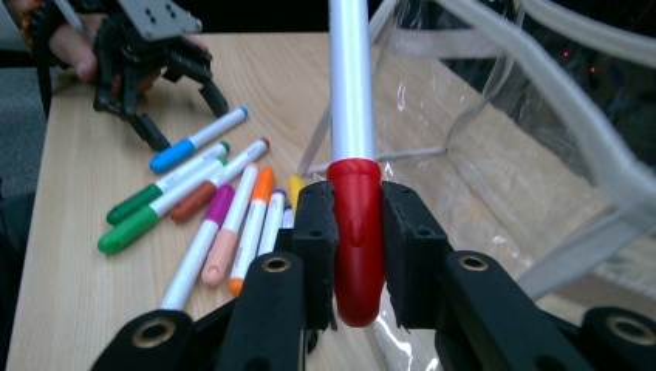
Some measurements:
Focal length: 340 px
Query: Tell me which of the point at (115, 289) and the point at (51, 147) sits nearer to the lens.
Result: The point at (115, 289).
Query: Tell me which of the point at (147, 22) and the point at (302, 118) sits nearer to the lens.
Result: The point at (147, 22).
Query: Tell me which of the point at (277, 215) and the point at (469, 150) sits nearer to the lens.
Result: The point at (277, 215).
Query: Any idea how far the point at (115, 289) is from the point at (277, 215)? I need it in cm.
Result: Roughly 13.4 cm.
